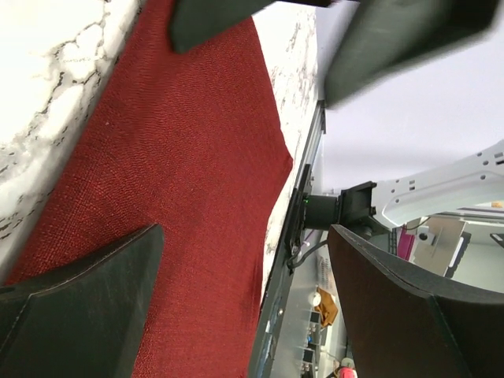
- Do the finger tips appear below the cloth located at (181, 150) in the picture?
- Yep.
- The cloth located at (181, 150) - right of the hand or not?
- Nope
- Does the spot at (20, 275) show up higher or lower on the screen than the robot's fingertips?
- In the camera image, the spot at (20, 275) appears lower than the robot's fingertips.
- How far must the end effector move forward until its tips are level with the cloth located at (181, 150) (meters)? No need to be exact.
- In the gripper's forward direction, the gap from the tips to the cloth located at (181, 150) measures 0.05m.
